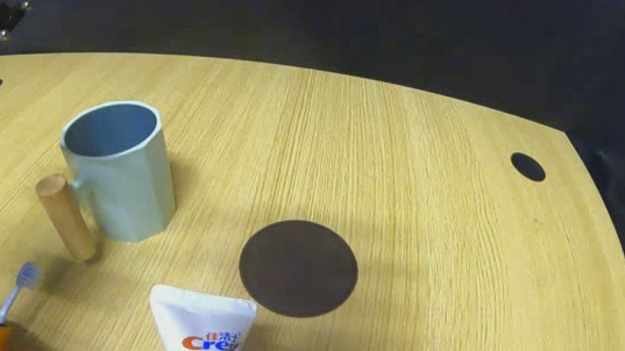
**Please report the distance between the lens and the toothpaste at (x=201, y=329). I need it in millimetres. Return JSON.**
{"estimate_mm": 129}

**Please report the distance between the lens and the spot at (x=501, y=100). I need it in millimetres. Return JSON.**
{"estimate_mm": 473}

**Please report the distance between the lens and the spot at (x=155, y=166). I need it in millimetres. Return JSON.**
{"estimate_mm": 218}

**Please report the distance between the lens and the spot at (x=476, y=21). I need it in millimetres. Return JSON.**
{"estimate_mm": 411}

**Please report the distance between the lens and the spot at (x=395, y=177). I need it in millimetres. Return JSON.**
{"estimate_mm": 332}

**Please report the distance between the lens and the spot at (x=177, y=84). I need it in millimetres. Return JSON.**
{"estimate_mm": 409}

